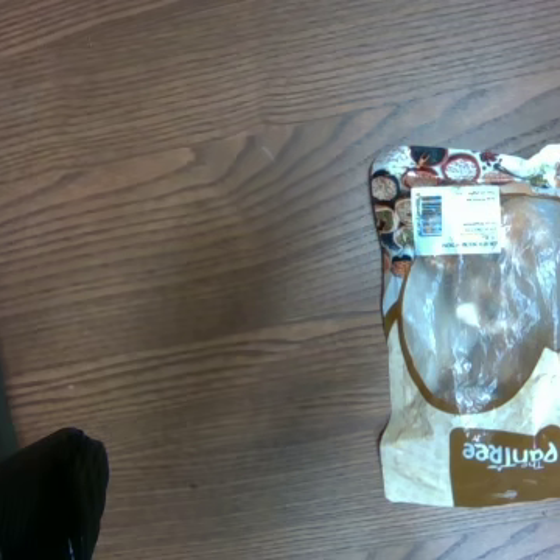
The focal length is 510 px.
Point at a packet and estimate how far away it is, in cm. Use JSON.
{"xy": [493, 220], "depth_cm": 27.9}
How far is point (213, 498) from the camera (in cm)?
33.6
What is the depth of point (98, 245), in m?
0.32
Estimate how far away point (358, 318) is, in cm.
32.4
